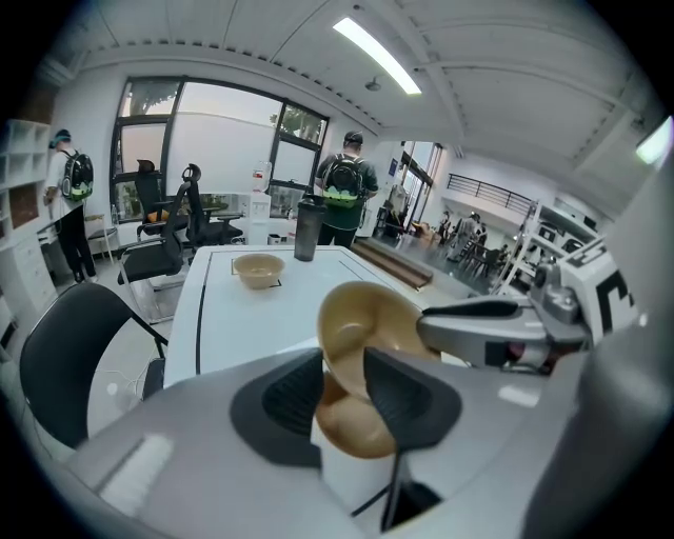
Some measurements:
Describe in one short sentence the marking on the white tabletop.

The white tabletop has thin dark lines running near its edges.

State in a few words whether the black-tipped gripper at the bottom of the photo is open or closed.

Partly open

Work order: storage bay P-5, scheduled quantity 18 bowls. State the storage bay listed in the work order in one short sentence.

The storage bay listed is P-5.

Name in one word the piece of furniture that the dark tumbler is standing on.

Table

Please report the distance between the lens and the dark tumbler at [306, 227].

0.47 m.

